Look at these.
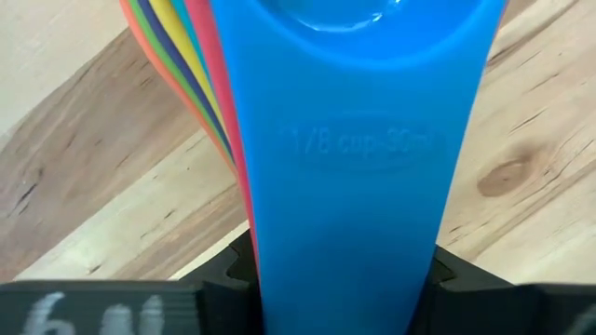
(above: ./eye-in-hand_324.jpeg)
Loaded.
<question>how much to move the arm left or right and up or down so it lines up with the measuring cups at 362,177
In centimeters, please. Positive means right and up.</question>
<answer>0.0, 3.7</answer>
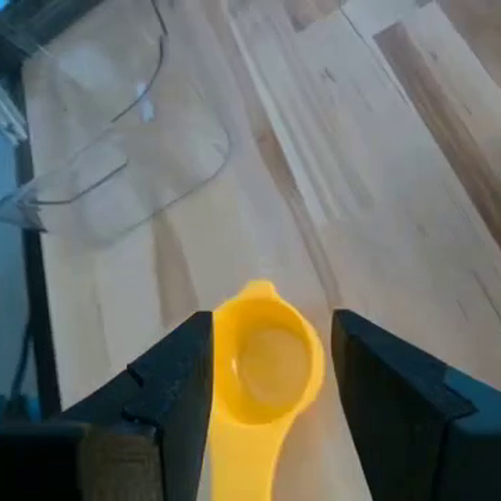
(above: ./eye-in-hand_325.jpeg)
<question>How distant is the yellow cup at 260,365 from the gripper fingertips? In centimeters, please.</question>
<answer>17.5</answer>
